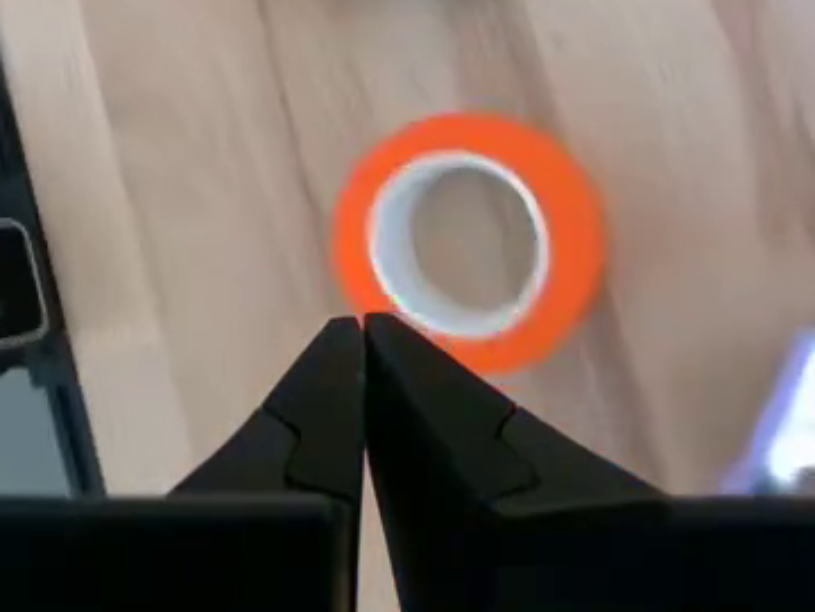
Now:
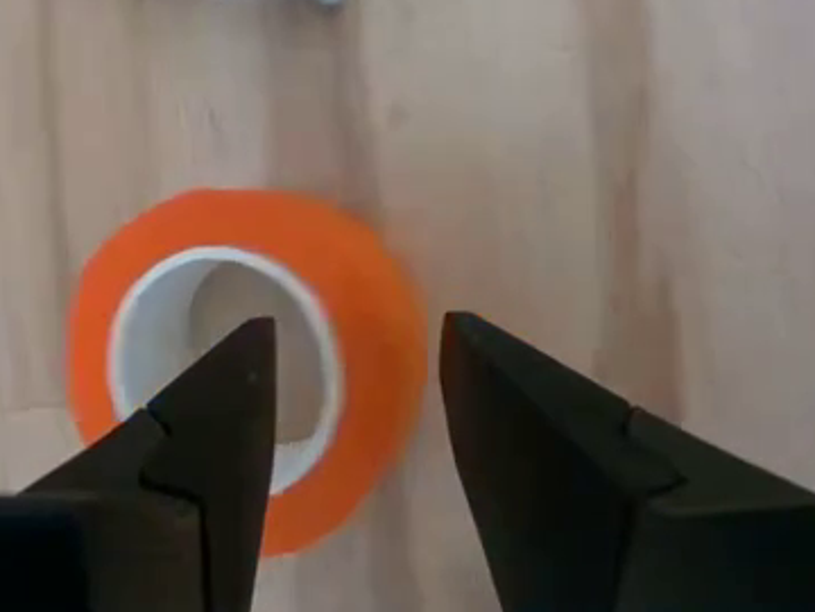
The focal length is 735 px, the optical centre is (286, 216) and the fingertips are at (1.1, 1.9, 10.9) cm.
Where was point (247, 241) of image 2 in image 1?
[462, 147]
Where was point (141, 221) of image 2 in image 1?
[376, 149]
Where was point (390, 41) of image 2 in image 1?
out of view
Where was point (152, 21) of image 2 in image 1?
[355, 11]
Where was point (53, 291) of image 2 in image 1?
[309, 230]
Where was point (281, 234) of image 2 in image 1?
[485, 140]
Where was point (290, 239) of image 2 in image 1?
[493, 143]
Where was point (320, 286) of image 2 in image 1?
[525, 170]
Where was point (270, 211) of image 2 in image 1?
[473, 125]
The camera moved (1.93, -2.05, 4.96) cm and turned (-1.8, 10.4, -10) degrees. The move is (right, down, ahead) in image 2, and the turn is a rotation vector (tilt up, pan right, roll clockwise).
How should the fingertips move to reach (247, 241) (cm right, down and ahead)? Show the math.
Same point in image 1: (462, 147)
Lens distortion: small
With the camera's turn undone = (462, 147) rotated by (1.8, -10.4, 10) degrees = (337, 145)
Shift in y = 145 − 241 = -96 px
Pixels from centre = 145 − 216 = -71 px
Depth = (focal length × move down − pixels from centre × move ahead) / shift = (735 × (-2.05) − (-71) × 4.96) / (-96) = (-1506.75 − (-352.16)) / (-96) = -1154.59 / (-96) = 12.0 cm
Right of the camera = (x − centre x) × depth / focal length = (247 − 286) × 12.0 / 735 = -0.6 cm
Down from the camera = (y − centre y) × depth / focal length = (241 − 216) × 12.0 / 735 = 0.4 cm
Offset = (right, down, depth) − fingertips = (-0.6, 0.4, 12.0) − (1.1, 1.9, 10.9) = (-1.7, -1.5, 1.1) cm
Is that point where the fingertips would close? no
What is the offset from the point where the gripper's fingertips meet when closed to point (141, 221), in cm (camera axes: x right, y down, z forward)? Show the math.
Same point in image 1: (376, 149)
Lens distortion: small
With the camera's turn undone = (376, 149) rotated by (1.8, -10.4, 10) degrees = (255, 131)
Shift in x = 255 − 141 = 114 px
Pixels from centre = 255 − 286 = -31 px
Depth = (focal length × move right − pixels from centre × move ahead) / shift = (735 × 1.93 − (-31) × 4.96) / 114 = (1418.55 − (-153.76)) / 114 = 1572.31 / 114 = 13.8 cm
Right of the camera = (x − centre x) × depth / focal length = (141 − 286) × 13.8 / 735 = -2.7 cm
Down from the camera = (y − centre y) × depth / focal length = (221 − 216) × 13.8 / 735 = 0.1 cm
Offset = (right, down, depth) − fingertips = (-2.7, 0.1, 13.8) − (1.1, 1.9, 10.9) = (-3.8, -1.8, 2.9) cm
Is that point where the fingertips would close? no
